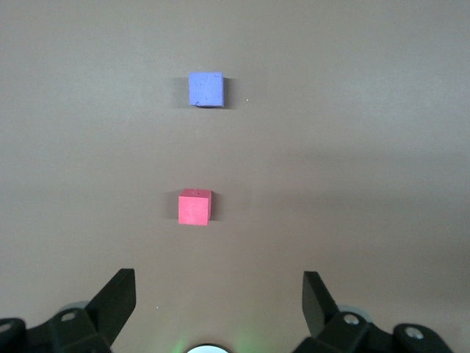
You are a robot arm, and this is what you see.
Query: open gripper how much for the block near (206, 84), in centimetres?
Result: ~6 cm
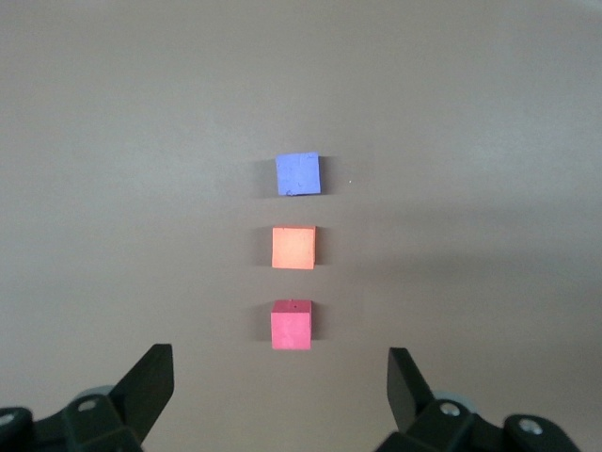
Query: open gripper how much for the orange block near (293, 242), in centimetres?
Result: ~6 cm
